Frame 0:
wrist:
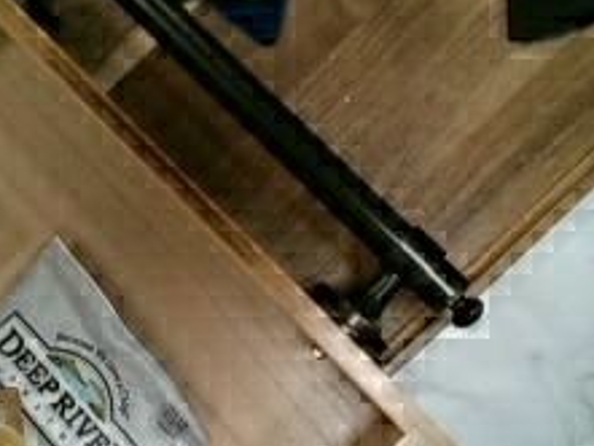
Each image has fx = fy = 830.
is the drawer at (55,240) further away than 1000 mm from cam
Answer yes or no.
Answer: No.
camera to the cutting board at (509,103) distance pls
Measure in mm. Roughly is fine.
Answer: 461 mm from the camera.
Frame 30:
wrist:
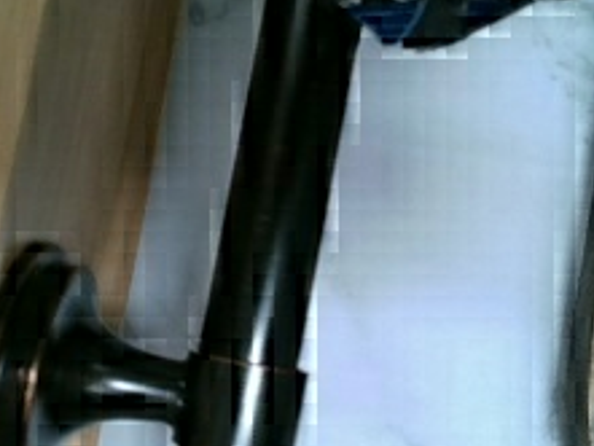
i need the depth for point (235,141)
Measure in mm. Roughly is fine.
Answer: The depth is 258 mm.
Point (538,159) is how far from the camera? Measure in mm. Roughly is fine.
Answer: It's about 263 mm away.
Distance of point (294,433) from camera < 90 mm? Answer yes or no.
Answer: No.
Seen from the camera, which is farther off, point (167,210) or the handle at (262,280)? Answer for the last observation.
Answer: Point (167,210) sits farther back.
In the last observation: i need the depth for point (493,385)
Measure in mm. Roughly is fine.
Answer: Roughly 253 mm from the viewpoint.
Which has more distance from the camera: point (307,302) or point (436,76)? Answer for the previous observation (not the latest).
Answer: Point (436,76) is the farther one.
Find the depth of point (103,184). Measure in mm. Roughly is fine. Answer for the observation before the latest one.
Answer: Around 440 mm.
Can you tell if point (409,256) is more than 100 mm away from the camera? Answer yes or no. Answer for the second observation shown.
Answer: Yes.
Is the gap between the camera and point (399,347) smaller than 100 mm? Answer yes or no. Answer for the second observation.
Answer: No.
